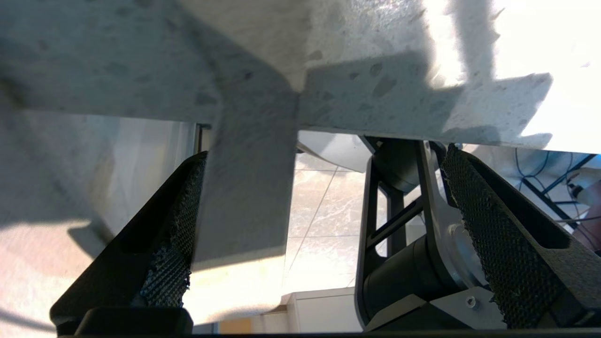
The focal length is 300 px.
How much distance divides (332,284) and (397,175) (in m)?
2.044

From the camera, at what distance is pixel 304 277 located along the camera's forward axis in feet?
7.683

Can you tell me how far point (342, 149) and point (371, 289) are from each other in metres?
0.590

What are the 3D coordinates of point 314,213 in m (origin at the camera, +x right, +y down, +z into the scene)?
(0.072, 0.229, 1.674)

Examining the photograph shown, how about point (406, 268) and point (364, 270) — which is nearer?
point (406, 268)

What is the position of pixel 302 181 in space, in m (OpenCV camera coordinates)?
(0.004, 0.048, 1.448)

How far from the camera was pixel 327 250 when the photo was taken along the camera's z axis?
6.604 ft

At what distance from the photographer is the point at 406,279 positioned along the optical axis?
14.74 inches

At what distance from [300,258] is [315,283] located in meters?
0.475

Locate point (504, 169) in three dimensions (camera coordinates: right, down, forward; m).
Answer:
(1.003, -0.011, 1.486)

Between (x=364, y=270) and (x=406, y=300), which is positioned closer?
(x=406, y=300)

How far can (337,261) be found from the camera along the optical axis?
214.0cm

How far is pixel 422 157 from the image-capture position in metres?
0.495

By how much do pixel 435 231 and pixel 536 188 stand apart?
1.619m

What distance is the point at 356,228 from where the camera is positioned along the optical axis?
1807 mm

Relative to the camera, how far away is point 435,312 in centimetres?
29.3

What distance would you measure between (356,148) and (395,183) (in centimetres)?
34.1

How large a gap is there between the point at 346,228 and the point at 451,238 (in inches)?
58.02

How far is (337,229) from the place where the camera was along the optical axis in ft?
5.987

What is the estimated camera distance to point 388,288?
1.299ft
